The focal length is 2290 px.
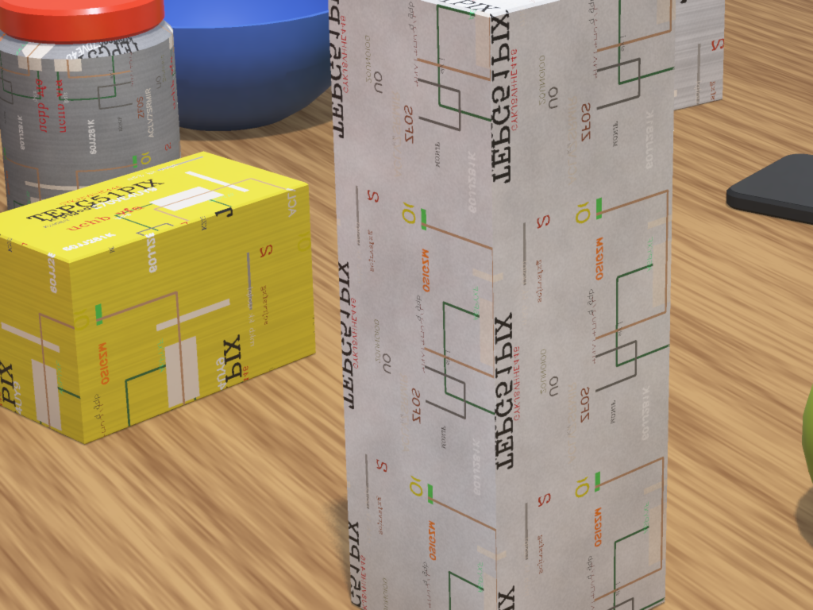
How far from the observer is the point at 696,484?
796 mm

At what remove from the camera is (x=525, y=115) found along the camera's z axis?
2.035 ft

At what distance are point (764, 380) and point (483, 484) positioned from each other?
25.3cm

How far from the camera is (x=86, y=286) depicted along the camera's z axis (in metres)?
0.821

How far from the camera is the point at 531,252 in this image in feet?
2.086

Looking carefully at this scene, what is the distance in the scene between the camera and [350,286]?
679mm

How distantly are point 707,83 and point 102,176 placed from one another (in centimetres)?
37.5

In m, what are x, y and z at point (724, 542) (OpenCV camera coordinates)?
(0.105, 0.078, 0.756)

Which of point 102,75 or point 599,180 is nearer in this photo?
point 599,180

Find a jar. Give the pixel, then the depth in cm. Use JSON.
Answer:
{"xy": [84, 94], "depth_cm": 97.5}

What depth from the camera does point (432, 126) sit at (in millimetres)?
631

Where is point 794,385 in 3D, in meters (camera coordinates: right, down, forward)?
(0.148, 0.031, 0.874)

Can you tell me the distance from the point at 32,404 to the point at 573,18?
320mm

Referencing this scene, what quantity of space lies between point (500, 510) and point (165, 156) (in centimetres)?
39.5

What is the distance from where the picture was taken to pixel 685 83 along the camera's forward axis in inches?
47.61

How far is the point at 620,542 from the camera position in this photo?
69.6cm

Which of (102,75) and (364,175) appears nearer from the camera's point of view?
(364,175)

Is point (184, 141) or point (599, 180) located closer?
point (599, 180)
